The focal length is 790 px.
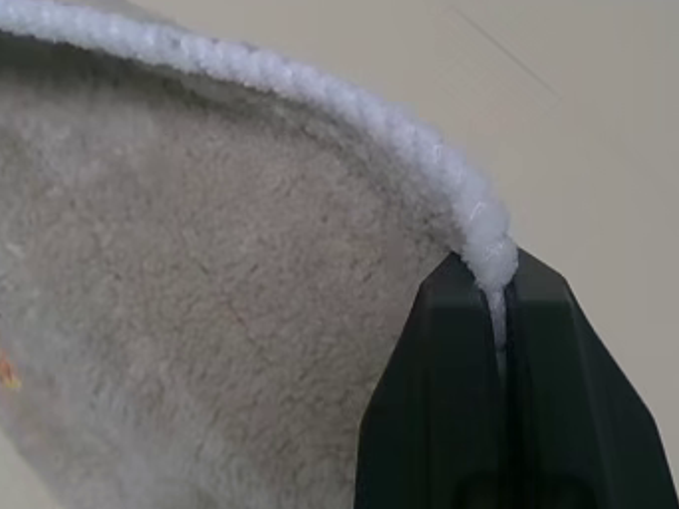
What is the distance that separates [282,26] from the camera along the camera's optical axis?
30.0cm

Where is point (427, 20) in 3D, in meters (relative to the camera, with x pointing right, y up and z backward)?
(0.038, 0.099, -0.326)

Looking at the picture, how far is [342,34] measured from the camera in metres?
0.309

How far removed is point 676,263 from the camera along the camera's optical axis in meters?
0.340

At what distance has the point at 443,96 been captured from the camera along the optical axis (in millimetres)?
320

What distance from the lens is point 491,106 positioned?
0.329 m

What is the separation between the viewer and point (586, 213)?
33.2 cm

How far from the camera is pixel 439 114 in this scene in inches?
12.47

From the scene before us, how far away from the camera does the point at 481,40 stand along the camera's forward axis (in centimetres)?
33.6

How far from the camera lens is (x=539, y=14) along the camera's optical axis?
35.6 centimetres

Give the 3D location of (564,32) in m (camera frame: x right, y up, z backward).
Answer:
(0.107, 0.105, -0.359)

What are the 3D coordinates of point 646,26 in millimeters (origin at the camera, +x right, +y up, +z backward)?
(156, 116, -381)

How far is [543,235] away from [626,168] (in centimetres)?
6.2
